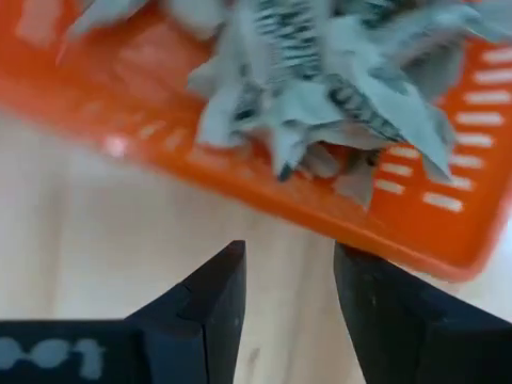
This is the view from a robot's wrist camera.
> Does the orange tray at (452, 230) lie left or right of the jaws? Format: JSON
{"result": "right"}
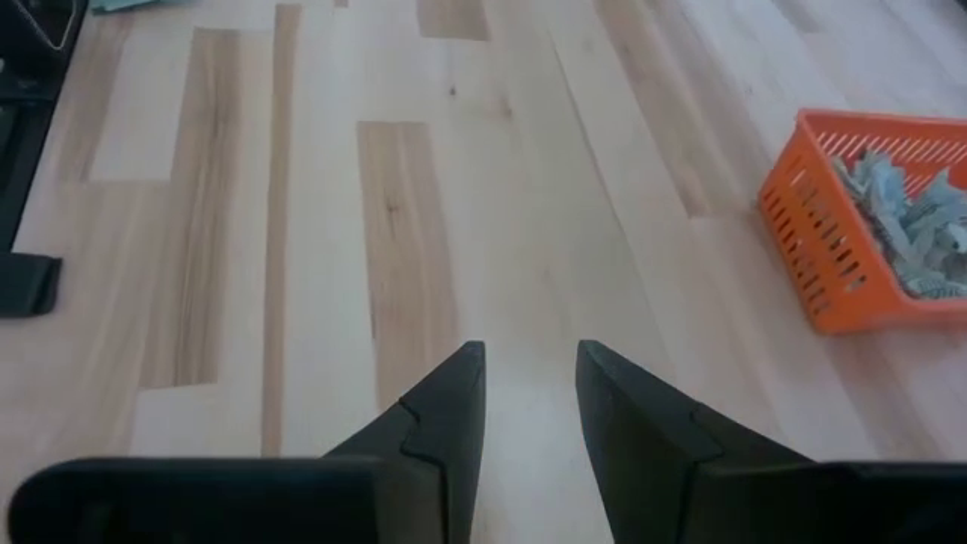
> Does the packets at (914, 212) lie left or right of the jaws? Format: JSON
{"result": "right"}
